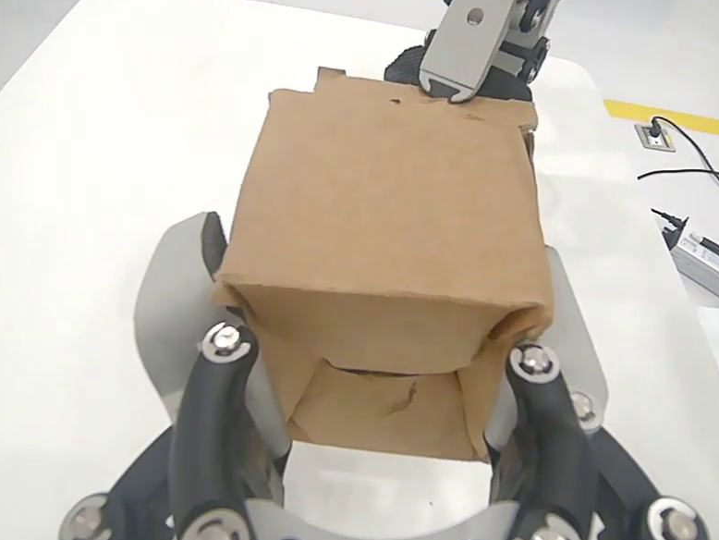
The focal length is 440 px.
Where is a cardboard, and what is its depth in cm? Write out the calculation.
Location: (384, 264)
Endpoints: (230, 241), (551, 294)
Size in pixels = √((551 − 230)² + (294 − 241)²) = 325 px
Actual size ≈ 7.0 cm
Depth = focal length × actual size / size in pixels = 440 × 7.0 / 325 = 9.5 cm
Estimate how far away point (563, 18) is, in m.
2.015
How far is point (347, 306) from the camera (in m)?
0.095
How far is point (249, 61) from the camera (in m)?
0.440
